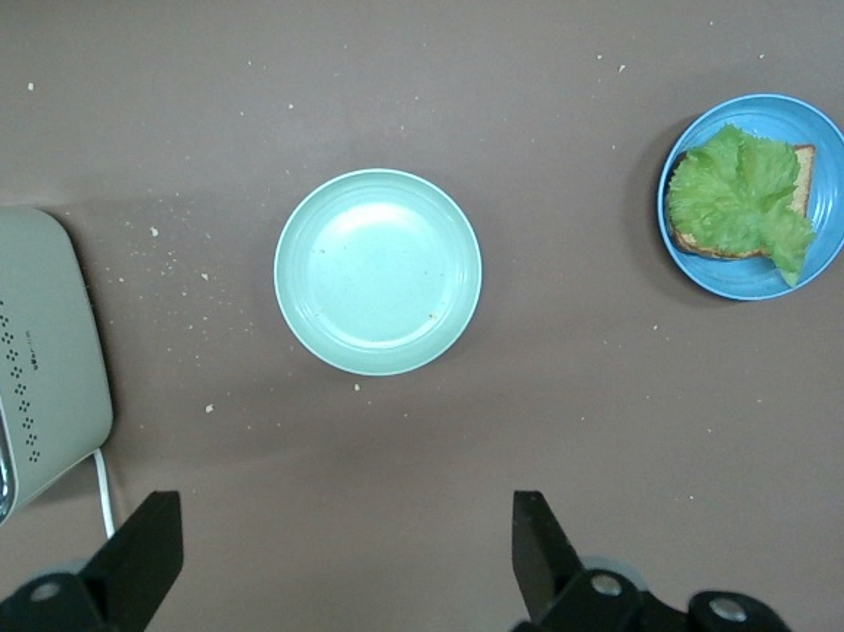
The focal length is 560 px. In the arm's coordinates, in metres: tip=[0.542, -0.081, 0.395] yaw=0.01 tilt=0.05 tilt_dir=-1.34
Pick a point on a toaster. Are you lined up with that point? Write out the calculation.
Toaster: at (13, 408)
Going straight down, the gripper lands at: (370, 300)
Error right in the image ≈ -0.257 m
Error up in the image ≈ -0.048 m
Image right, in the arm's axes = (cos(yaw), sin(yaw)) = (cos(0.01), sin(0.01)) = (1.000, 0.010)
Image up, in the arm's axes = (-sin(yaw), cos(yaw)) = (-0.010, 1.000)
Move = error right × image right + error up × image up = -0.257 × (1.000, 0.010) + (-0.048) × (-0.010, 1.000) = (-0.257, -0.051) m
Goal = tip + move = (0.542, -0.081) + (-0.257, -0.051) = (0.285, -0.132) m
Length of the move = √((-0.257)² + (-0.051)²) = 0.262 m
Lined up (within 0.02 m)? 0.262 ≥ 0.02, so no
